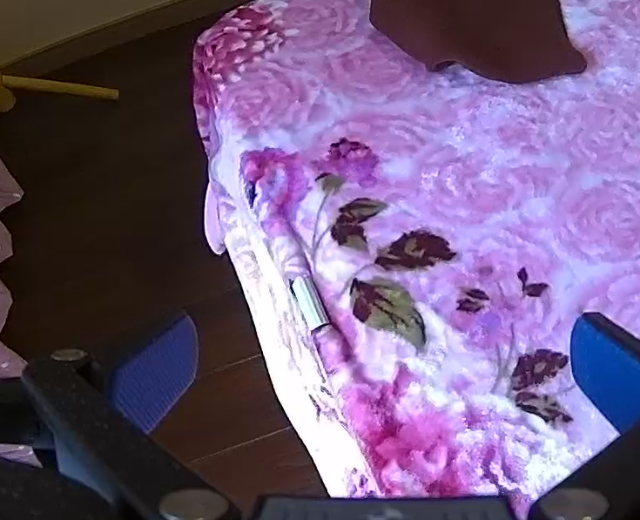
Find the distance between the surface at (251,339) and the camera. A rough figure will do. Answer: about 45 inches
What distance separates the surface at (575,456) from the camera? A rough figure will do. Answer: about 18 inches
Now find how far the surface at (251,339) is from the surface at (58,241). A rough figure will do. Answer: about 19 inches
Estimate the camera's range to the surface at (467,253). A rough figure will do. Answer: about 22 inches
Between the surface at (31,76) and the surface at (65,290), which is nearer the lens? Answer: the surface at (65,290)
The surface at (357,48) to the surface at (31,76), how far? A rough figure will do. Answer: about 49 inches
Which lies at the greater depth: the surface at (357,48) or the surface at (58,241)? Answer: the surface at (58,241)
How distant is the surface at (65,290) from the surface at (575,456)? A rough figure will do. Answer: about 40 inches
